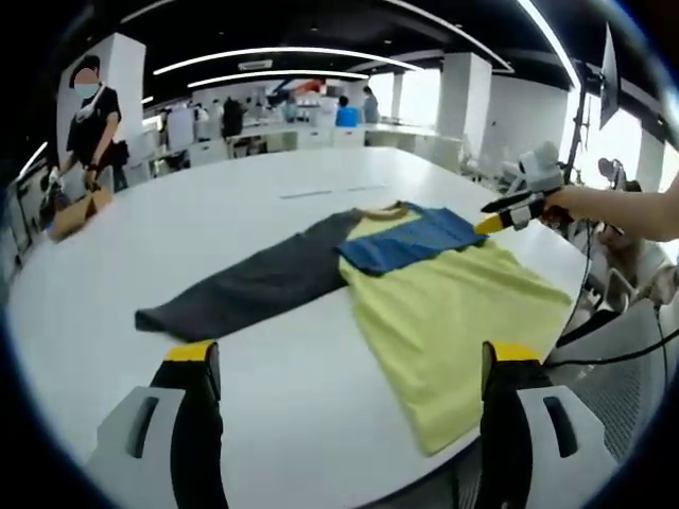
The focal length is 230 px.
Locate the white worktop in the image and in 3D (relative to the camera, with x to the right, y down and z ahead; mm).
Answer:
(265, 413), at (-75, 146, 154)

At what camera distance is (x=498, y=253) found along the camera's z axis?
0.368 m

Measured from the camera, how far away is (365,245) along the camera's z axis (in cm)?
35.0

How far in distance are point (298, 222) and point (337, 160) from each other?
0.532 meters

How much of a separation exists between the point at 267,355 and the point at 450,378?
0.187 metres

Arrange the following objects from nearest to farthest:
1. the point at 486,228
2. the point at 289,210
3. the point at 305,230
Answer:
the point at 486,228, the point at 305,230, the point at 289,210

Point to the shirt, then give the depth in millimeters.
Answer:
(446, 308), 263 millimeters

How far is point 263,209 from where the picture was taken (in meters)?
0.469

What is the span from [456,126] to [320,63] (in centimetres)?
421.1

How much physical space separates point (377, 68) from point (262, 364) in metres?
7.300

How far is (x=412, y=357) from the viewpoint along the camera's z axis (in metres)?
0.207

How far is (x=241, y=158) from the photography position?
3.006ft

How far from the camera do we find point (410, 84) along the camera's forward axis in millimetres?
4558

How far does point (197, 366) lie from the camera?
6.9cm

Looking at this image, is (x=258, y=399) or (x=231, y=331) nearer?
(x=258, y=399)

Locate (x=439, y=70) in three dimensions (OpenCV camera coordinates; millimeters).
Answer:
(2076, -4141, 3633)

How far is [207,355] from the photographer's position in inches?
3.10

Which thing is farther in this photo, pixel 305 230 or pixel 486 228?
pixel 305 230

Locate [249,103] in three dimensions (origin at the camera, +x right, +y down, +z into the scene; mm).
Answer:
(-2642, -3913, 4629)
